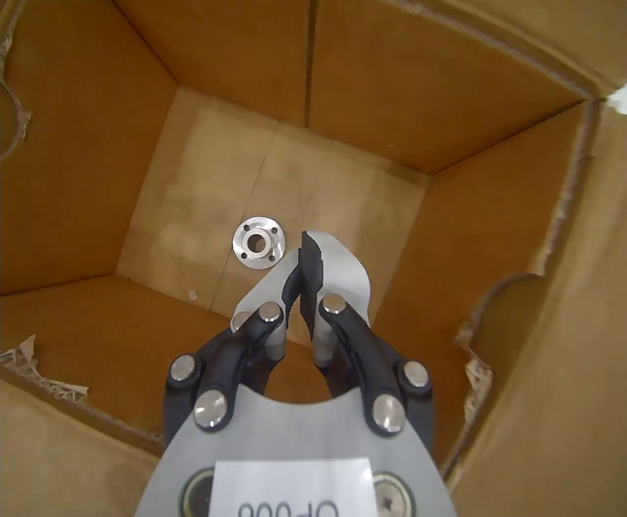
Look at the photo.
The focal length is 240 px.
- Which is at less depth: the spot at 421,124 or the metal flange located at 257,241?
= spot at 421,124
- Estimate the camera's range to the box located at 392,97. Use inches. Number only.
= 6.0
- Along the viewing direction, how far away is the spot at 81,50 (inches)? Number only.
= 5.4
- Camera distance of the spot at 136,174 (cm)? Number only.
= 23.5
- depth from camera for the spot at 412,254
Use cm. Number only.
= 22.9
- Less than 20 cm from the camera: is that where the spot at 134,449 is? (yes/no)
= Yes.
